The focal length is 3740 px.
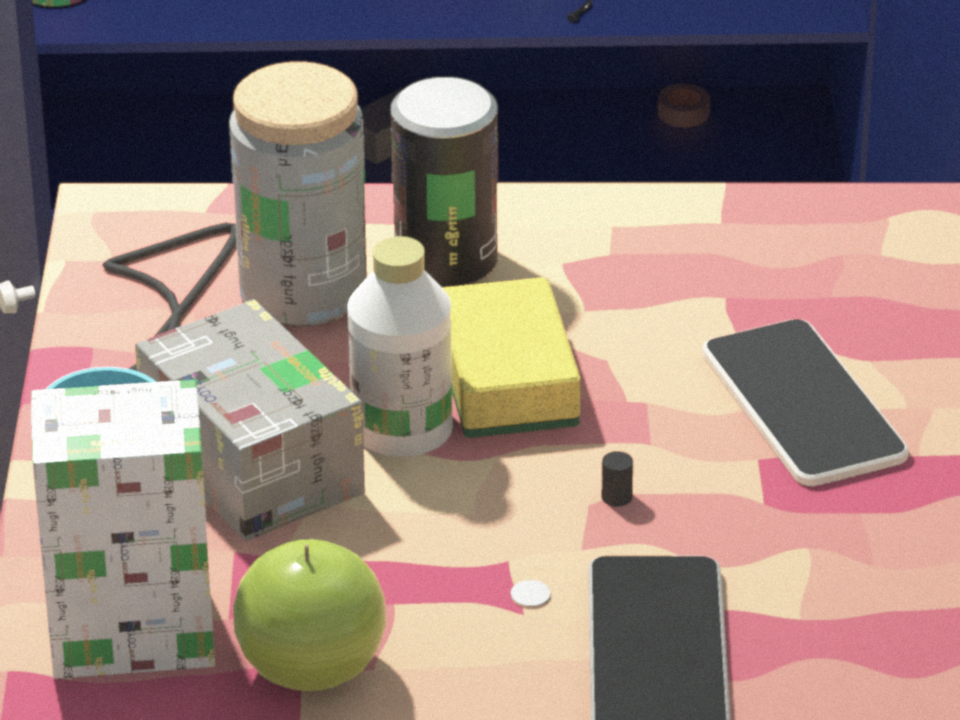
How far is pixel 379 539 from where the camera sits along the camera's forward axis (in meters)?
2.171

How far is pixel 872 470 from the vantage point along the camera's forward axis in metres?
2.217

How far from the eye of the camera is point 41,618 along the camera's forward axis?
2116 mm

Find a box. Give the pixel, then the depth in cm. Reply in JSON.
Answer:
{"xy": [263, 418], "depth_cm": 215.2}

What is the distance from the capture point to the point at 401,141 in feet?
7.607

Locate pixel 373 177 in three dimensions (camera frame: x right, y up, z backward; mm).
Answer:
(-105, 180, -3681)

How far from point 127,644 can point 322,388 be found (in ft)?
0.677

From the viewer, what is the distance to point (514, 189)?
246.6 cm

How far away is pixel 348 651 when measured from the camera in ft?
6.646

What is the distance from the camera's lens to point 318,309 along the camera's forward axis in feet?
7.642

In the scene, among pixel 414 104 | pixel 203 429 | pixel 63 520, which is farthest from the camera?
pixel 414 104

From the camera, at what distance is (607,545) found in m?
2.166

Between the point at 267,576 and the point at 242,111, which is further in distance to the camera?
the point at 242,111

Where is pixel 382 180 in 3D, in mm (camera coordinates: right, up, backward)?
(-96, 177, -3676)

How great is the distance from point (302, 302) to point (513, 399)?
0.168 m

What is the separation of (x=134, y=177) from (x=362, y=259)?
1376 millimetres

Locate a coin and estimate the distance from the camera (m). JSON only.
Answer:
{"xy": [530, 594], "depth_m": 2.127}

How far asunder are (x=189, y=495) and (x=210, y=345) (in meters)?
0.218

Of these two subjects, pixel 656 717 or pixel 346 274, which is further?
pixel 346 274
